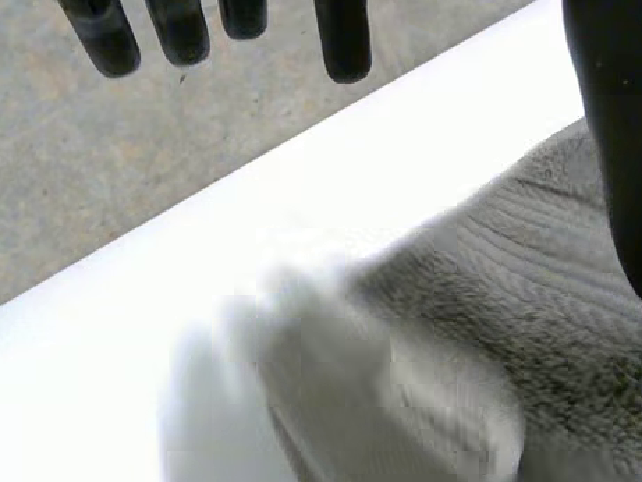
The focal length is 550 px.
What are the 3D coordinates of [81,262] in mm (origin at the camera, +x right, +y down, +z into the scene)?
(-208, 18, 487)

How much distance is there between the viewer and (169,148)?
0.517m

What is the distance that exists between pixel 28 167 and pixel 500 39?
0.459 meters

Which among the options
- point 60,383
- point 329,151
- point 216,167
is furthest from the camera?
point 216,167

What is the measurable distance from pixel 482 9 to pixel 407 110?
0.818ft

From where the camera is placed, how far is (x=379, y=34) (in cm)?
56.7

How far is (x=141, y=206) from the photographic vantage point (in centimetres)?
52.0

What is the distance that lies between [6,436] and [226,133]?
13.43 inches

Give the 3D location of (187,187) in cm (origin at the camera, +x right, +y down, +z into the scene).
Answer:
(-12.8, -5.2, 53.0)

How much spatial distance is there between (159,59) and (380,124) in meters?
0.215

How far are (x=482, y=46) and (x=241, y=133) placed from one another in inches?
10.23

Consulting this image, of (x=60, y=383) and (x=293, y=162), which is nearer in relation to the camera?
(x=60, y=383)

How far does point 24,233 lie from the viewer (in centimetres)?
49.0

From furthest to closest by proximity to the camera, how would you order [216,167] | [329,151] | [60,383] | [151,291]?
[216,167], [329,151], [151,291], [60,383]

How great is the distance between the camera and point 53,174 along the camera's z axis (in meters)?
0.487

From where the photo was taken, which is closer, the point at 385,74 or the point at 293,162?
the point at 293,162

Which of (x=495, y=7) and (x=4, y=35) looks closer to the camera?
(x=4, y=35)

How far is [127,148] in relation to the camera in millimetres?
504

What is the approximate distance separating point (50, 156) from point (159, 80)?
0.380 feet

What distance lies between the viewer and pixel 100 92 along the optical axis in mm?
485

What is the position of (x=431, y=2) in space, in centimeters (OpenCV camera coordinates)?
(12.0, -26.2, 57.9)

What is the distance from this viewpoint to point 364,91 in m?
0.574

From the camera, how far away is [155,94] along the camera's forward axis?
50.1cm
